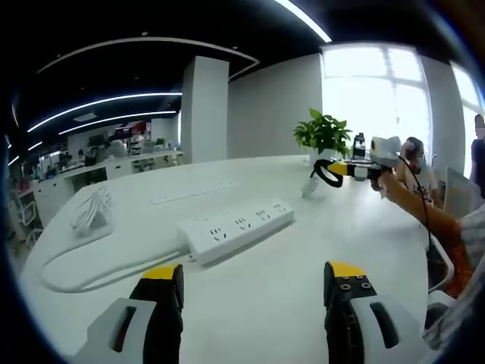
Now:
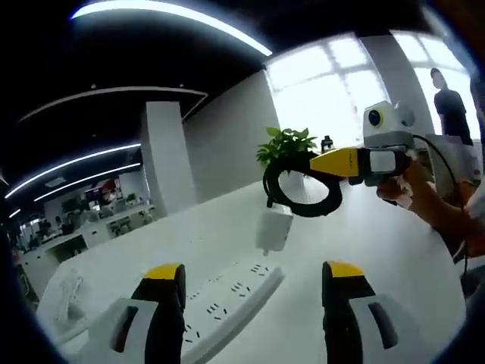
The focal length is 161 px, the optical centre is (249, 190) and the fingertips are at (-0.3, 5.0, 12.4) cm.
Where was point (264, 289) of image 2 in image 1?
[265, 230]
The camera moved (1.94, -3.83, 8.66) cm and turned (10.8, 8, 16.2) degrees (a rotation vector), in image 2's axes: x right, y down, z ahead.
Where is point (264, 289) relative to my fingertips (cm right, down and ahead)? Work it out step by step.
In image 1: (265, 230)
Lens distortion: too large to triangulate
Depth by eye ≈ 19.0 cm
Right of the camera ≈ 2.1 cm
Down from the camera ≈ 13.6 cm
From the fingertips = (right, down, depth) − fingertips = (2.1, 13.6, 19.0) − (-0.3, 5.0, 12.4) = (2.4, 8.6, 6.6) cm
Would closing now pinch that exact spot? no
